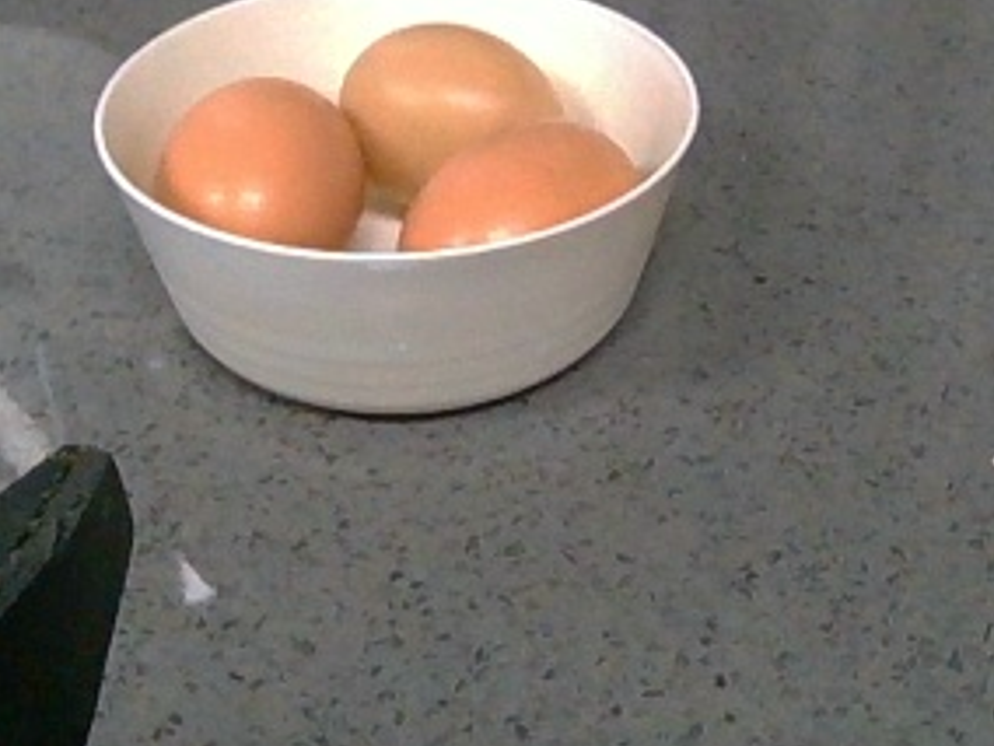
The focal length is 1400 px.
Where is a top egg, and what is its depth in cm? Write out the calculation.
Location: (439, 89)
Edges: (358, 139), (520, 49)
Apparent size = √((520 − 358)² + (139 − 49)²) = 185 px
True size ≈ 4.0 cm
Distance = focal length × true size ÷ apparent size = 1400 × 4.0 ÷ 185 = 30.3 cm
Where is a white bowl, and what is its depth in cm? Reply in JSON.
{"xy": [369, 327], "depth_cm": 24.2}
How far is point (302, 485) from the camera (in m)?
0.250
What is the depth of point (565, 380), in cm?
27.8
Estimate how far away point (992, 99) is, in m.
0.388
